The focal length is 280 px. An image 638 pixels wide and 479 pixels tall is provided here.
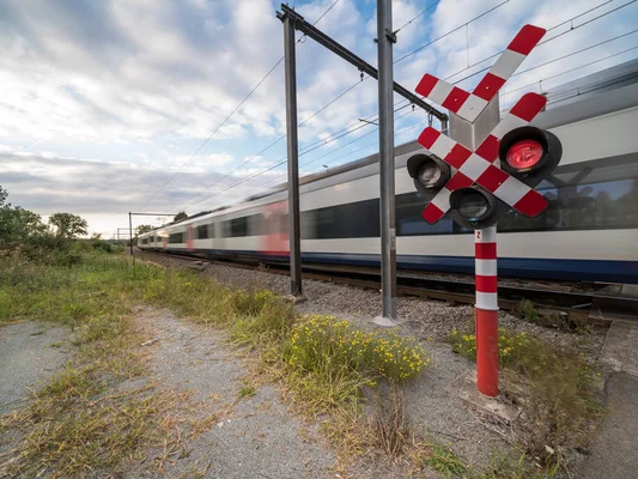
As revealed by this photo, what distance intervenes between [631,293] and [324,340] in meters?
5.00

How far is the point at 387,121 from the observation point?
4.67 meters

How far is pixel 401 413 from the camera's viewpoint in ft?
6.01

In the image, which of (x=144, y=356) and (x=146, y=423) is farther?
(x=144, y=356)

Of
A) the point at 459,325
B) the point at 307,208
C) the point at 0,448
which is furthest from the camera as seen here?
the point at 307,208

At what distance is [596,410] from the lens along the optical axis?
2.06 metres

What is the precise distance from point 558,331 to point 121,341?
17.9ft

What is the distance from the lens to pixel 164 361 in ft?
9.32

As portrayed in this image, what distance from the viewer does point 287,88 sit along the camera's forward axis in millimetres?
6396

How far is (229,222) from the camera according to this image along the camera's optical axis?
46.9 feet

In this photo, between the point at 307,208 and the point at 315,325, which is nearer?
the point at 315,325

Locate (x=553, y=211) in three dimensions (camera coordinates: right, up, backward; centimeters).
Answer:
(363, 44, -447)

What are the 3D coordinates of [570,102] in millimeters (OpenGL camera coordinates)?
(3966, 2166, -4566)

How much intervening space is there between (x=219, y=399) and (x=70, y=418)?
0.94m

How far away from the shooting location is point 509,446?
68.1 inches

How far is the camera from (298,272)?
641 cm

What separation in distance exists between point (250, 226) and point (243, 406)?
421 inches

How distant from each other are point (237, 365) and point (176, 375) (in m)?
0.53

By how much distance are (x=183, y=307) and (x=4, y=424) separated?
2964mm

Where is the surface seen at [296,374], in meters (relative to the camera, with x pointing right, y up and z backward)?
(-0.19, -1.12, -2.37)

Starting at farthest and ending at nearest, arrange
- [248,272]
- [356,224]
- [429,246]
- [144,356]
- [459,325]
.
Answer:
[248,272] → [356,224] → [429,246] → [459,325] → [144,356]

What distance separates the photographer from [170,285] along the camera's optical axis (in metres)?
6.34

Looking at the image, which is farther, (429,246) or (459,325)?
(429,246)
